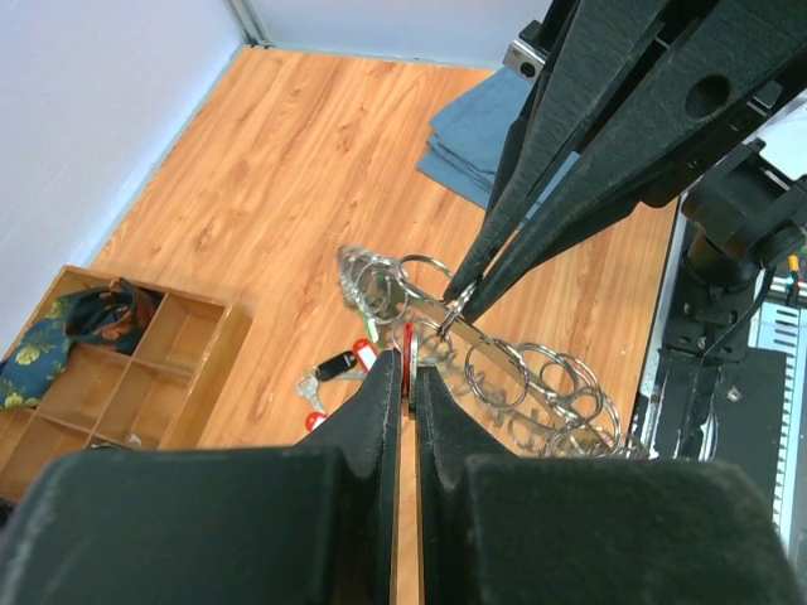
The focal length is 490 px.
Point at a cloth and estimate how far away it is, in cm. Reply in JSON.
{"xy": [110, 315], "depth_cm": 52.0}
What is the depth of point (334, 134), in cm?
69.4
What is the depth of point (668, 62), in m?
0.11
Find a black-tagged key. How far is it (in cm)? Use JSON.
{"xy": [346, 359], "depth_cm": 53.2}
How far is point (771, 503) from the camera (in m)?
0.40
